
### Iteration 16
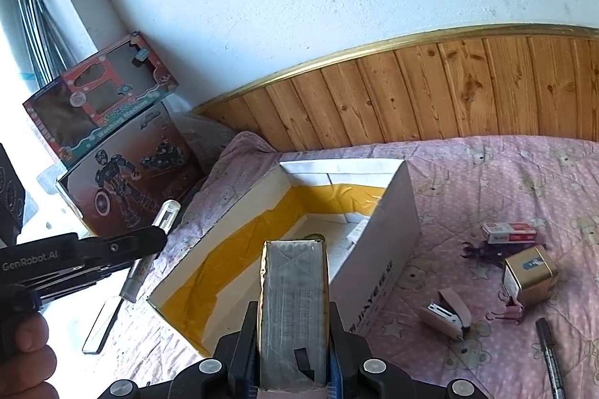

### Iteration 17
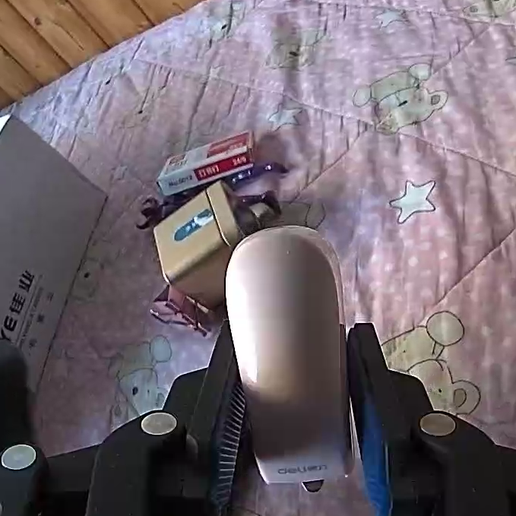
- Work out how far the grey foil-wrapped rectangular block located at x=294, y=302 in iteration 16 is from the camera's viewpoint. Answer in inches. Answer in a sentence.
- The grey foil-wrapped rectangular block located at x=294, y=302 in iteration 16 lies at roughly 3.8 inches from the camera.
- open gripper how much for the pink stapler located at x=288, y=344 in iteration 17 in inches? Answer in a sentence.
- To fit around the pink stapler located at x=288, y=344 in iteration 17, the fingers should spread 0.9 inches.
